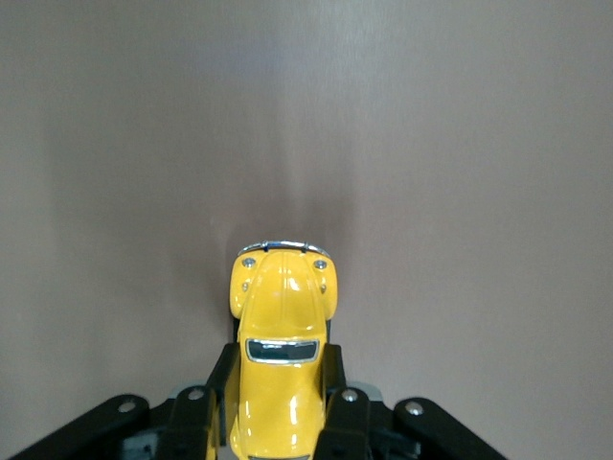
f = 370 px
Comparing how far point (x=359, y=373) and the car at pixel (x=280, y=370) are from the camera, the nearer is the car at pixel (x=280, y=370).
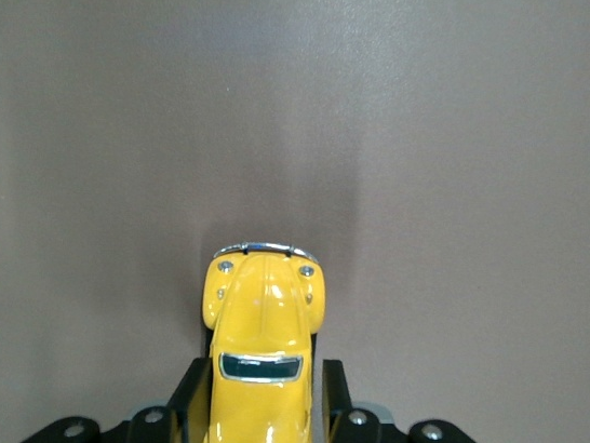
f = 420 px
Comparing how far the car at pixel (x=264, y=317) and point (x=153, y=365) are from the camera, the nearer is the car at pixel (x=264, y=317).
